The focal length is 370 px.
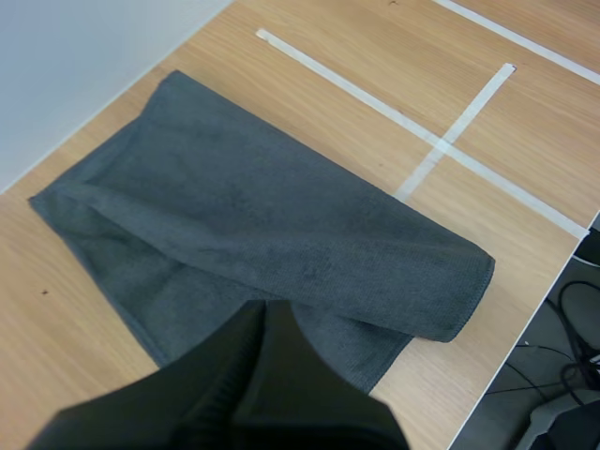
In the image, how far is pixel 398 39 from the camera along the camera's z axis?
400 mm

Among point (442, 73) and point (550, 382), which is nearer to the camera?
point (442, 73)

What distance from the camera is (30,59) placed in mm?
305

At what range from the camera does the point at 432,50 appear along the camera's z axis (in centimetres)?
39.3

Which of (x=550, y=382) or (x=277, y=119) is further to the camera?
(x=550, y=382)

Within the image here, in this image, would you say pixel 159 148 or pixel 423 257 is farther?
pixel 159 148

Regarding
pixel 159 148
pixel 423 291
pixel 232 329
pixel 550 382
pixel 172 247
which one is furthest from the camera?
pixel 550 382

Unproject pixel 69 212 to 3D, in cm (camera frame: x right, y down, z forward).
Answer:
(-22.3, -1.0, 34.2)

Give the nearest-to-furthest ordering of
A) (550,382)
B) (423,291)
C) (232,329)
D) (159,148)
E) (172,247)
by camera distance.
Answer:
(232,329) < (423,291) < (172,247) < (159,148) < (550,382)

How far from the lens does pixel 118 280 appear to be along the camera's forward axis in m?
0.316

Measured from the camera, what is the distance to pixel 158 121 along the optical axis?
364 millimetres

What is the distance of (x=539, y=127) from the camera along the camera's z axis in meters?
0.353

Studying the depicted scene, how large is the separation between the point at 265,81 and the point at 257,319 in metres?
0.340

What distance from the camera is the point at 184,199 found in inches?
13.35

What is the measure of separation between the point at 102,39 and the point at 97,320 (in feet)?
0.848

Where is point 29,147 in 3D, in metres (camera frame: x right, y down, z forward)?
(-0.268, -0.073, 0.350)

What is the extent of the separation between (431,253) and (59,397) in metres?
0.314

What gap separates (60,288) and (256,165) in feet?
0.677

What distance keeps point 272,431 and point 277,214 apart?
0.286 metres

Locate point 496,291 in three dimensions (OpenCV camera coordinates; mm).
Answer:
(159, 57, 302)

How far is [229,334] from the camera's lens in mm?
92

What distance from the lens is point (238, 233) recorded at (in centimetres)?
31.1

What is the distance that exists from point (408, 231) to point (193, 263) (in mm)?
183
